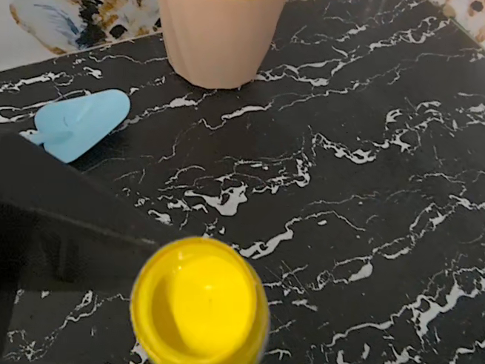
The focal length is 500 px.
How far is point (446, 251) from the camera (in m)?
0.440
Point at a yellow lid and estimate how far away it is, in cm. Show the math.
Pixel: (199, 299)
Opposite edges: (131, 313), (266, 305)
Span in pixels = sqrt((266 - 131)^2 + (313 - 305)^2) = 135 px
Actual span: about 3.1 cm
Depth = focal length * actual span / span in pixels = 500 * 3.1 / 135 = 11.5 cm
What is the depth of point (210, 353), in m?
0.111
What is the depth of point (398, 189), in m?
0.475
